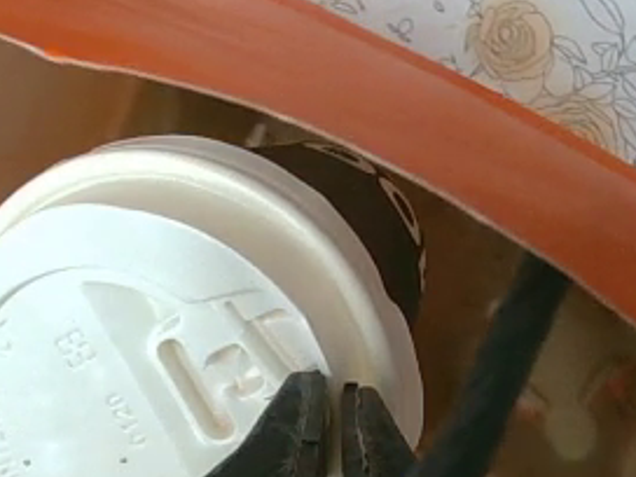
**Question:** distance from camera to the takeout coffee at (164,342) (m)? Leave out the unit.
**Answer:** 0.155

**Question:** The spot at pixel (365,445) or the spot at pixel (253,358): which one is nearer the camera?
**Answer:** spot at pixel (365,445)

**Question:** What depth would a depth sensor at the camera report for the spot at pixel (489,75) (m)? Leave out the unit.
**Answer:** 0.320

